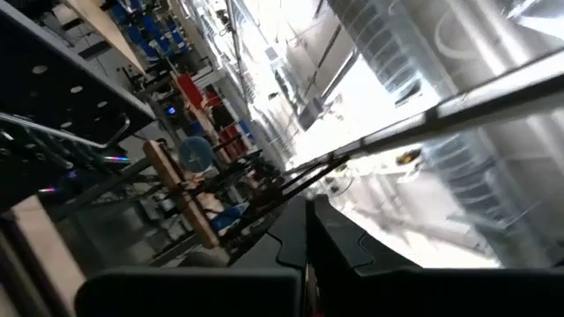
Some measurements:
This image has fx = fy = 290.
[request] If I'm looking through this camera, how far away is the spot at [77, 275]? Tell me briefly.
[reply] 0.66 m from the camera.
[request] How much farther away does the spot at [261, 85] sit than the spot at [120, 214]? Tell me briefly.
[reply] 2.98 m farther.
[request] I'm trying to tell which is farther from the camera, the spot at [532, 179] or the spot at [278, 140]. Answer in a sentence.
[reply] My answer is the spot at [278, 140].
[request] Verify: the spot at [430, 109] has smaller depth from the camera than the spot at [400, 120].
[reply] yes
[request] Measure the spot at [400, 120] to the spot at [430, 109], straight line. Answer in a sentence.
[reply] My estimate is 0.36 m.
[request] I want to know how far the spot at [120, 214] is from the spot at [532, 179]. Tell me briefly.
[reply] Straight line: 3.11 m.
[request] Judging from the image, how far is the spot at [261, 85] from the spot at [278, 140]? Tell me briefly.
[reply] roughly 1.07 m
